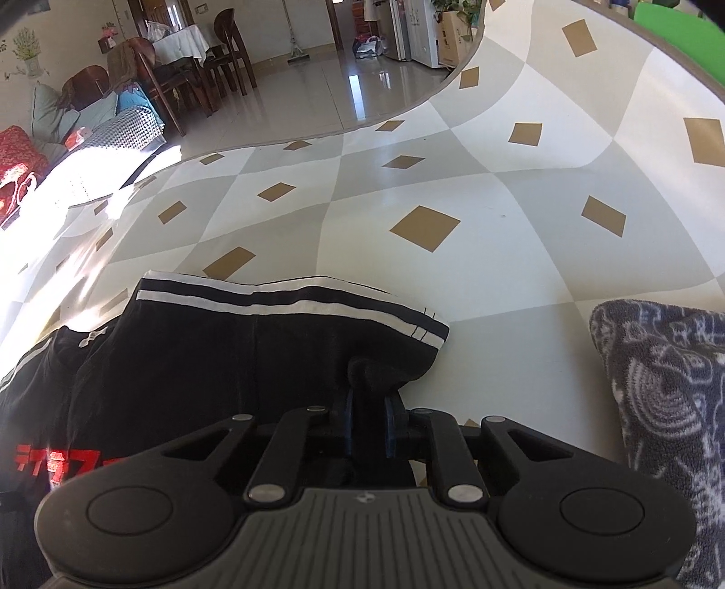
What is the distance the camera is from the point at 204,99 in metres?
1.953

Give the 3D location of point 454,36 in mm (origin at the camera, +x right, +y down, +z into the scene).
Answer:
(483, -1506, 1316)

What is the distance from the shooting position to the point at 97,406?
0.634ft

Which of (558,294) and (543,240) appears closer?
(558,294)

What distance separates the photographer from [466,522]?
4.8cm

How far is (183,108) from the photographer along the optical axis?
5.925ft

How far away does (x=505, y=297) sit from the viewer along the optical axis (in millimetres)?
205

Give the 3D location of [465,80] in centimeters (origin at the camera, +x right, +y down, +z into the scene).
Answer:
(17.2, -39.9, 45.7)

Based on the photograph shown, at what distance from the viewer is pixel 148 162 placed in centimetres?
149.6

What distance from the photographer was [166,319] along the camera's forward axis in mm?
226

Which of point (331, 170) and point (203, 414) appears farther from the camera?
point (331, 170)

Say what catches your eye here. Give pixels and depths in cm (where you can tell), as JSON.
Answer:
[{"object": "tablecloth", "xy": [499, 204], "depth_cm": 26.4}, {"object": "blue-and-white patterned towel", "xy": [666, 399]}]

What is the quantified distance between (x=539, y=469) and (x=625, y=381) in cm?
9.9

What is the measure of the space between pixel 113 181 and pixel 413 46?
2.207 m

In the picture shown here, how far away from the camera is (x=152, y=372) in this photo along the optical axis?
20.5cm

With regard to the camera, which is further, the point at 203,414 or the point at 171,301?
the point at 171,301

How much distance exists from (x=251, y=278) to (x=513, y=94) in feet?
1.433

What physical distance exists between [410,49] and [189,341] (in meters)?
2.762
